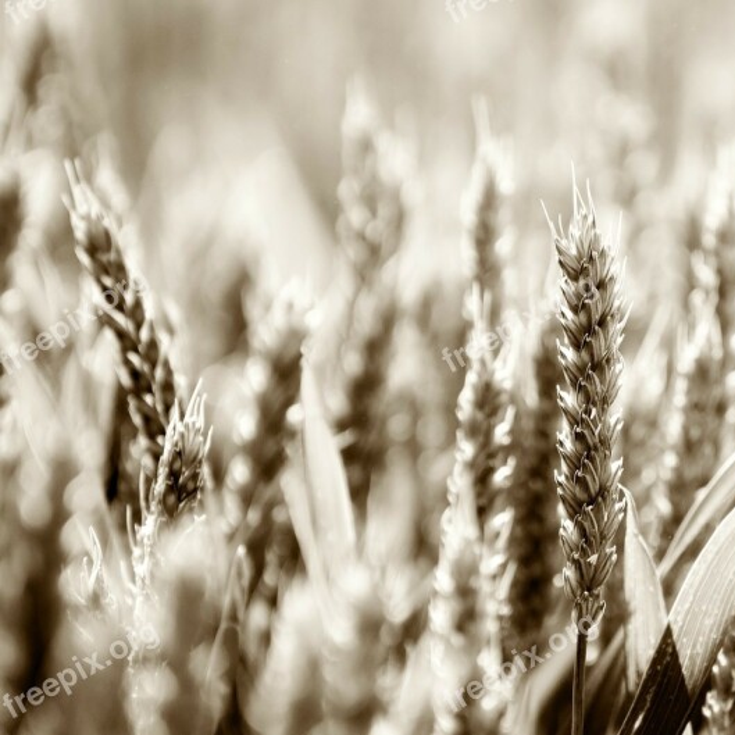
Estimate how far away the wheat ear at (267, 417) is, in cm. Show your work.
Edges: (303, 294), (250, 582)
Physical span: about 6.9 cm
Span in pixels = sqrt((303 - 250)^2 + (582 - 294)^2) = 293 px
Focal length: about 3600 px
Distance = focal length * physical span / span in pixels = 3600 * 6.9 / 293 = 84.8 cm
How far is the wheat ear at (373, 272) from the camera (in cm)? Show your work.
Edges: (367, 97), (362, 512)
Physical span: about 10.6 cm
Span in pixels = sqrt((367 - 362)^2 + (512 - 97)^2) = 415 px
Distance = focal length * physical span / span in pixels = 3600 * 10.6 / 415 = 92.0 cm
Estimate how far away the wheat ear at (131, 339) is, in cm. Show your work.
Edges: (64, 161), (155, 475)
Physical span: about 7.3 cm
Span in pixels = sqrt((155 - 64)^2 + (475 - 161)^2) = 327 px
Distance = focal length * physical span / span in pixels = 3600 * 7.3 / 327 = 80.4 cm
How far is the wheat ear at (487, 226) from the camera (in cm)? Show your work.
Edges: (493, 134), (488, 323)
Physical span: about 4.6 cm
Span in pixels = sqrt((493 - 488)^2 + (323 - 134)^2) = 189 px
Distance = focal length * physical span / span in pixels = 3600 * 4.6 / 189 = 87.6 cm
